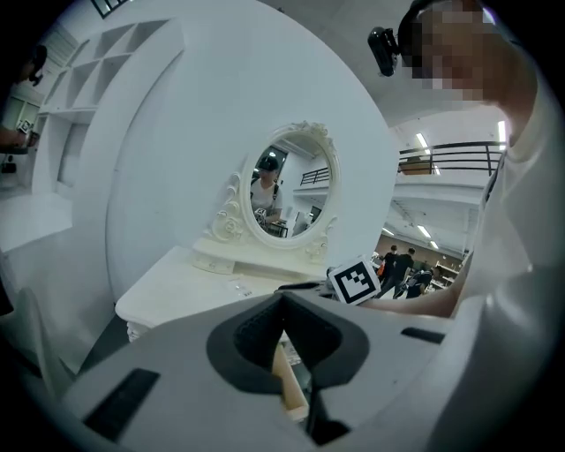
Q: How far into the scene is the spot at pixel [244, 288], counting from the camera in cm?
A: around 48.4 cm
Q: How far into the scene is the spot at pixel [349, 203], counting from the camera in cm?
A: around 81.9 cm
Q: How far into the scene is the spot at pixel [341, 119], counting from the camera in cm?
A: around 69.3 cm
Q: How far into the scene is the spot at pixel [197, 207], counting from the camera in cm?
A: around 58.1 cm
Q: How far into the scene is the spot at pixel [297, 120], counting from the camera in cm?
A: around 61.6 cm
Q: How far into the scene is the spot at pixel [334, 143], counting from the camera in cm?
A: around 70.2 cm
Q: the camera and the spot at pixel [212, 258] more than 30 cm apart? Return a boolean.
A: true
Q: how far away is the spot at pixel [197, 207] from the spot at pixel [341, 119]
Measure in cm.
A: around 101.4 cm
